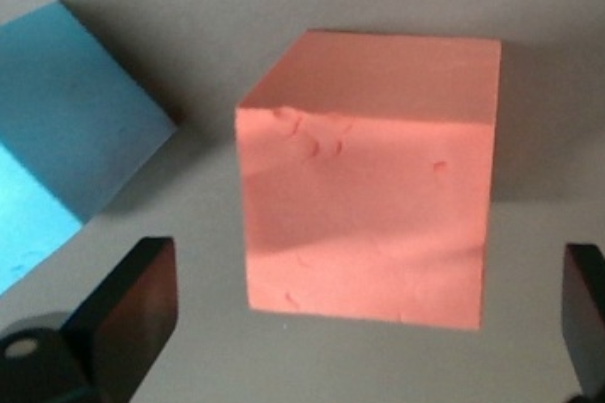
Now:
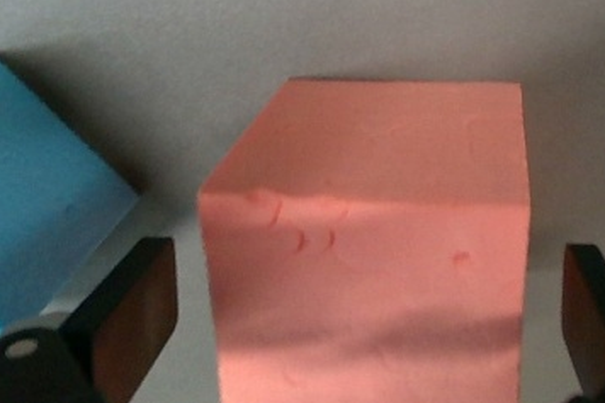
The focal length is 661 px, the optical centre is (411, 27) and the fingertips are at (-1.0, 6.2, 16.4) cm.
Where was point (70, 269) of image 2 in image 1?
[122, 179]
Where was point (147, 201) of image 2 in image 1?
[184, 131]
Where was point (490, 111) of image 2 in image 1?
[473, 59]
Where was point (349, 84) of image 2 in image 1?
[357, 35]
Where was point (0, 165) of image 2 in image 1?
[68, 92]
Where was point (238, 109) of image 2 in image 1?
[264, 55]
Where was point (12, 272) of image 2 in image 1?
[80, 175]
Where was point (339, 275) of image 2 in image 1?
[343, 176]
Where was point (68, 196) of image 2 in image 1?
[121, 121]
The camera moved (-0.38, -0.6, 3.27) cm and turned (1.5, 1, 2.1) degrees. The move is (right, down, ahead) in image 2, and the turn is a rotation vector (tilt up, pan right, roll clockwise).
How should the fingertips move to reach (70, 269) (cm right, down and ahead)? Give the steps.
Same point in image 1: (122, 179)
Lens distortion: small
With the camera's turn undone = (122, 179) rotated by (-1.5, -1, -2.1) degrees = (112, 209)
Shift in y = 209 - 269 = -60 px
Pixels from centre = 209 - 27 = 182 px
Depth = (focal length * move down - pixels from centre * move ahead) / shift = (661 * (-0.6) - 182 * 3.27) / (-60) = (-396.6 - 595.14) / (-60) = -991.74 / (-60) = 16.5 cm
Right of the camera = (x - centre x) * depth / focal length = (70 - 411) * 16.5 / 661 = -8.5 cm
Down from the camera = (y - centre y) * depth / focal length = (269 - 27) * 16.5 / 661 = 6.0 cm
From the fingertips = (right, down, depth) - fingertips = (-8.5, 6.0, 16.5) - (-1.0, 6.2, 16.4) = (-7.5, -0.2, 0.1) cm
If I closed now, would that point be between the fingertips? no
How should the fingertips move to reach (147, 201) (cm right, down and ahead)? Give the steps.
Same point in image 1: (184, 131)
Lens distortion: small
With the camera's turn undone = (184, 131) rotated by (-1.5, -1, -2.1) degrees = (174, 158)
Shift in y = 158 - 201 = -43 px
Pixels from centre = 158 - 27 = 131 px
Depth = (focal length * move down - pixels from centre * move ahead) / shift = (661 * (-0.6) - 131 * 3.27) / (-43) = (-396.6 - 428.37) / (-43) = -824.97 / (-43) = 19.2 cm
Right of the camera = (x - centre x) * depth / focal length = (147 - 411) * 19.2 / 661 = -7.7 cm
Down from the camera = (y - centre y) * depth / focal length = (201 - 27) * 19.2 / 661 = 5.1 cm
From the fingertips = (right, down, depth) - fingertips = (-7.7, 5.1, 19.2) - (-1.0, 6.2, 16.4) = (-6.7, -1.1, 2.8) cm
If I closed now, would that point be between the fingertips? no
